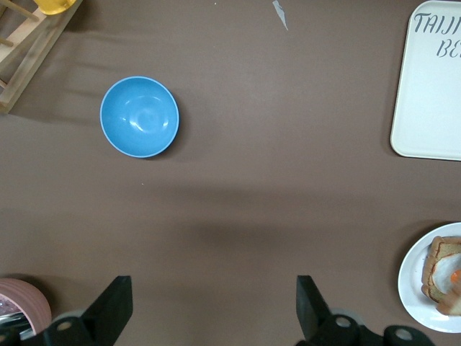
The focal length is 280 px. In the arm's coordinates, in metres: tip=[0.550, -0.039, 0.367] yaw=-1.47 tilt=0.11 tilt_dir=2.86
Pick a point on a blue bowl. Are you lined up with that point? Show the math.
Blue bowl: pixel (139, 117)
Going straight down, the gripper lands at: (235, 173)
Gap right in the picture ≈ -0.171 m
Gap up in the picture ≈ 0.107 m
Picture right, in the arm's axes = (cos(yaw), sin(yaw)) = (cos(-1.47), sin(-1.47)) = (0.101, -0.995)
Picture up, in the arm's axes = (-sin(yaw), cos(yaw)) = (0.995, 0.101)
Move = gap right · picture right + gap up · picture up = -0.171 · (0.101, -0.995) + 0.107 · (0.995, 0.101) = (0.089, 0.181) m
New position = tip + move = (0.550, -0.039) + (0.089, 0.181) = (0.639, 0.142) m
Distance to move = √(0.089² + 0.181²) = 0.202 m
Lined up (within 0.02 m)? 0.202 ≥ 0.02, so no
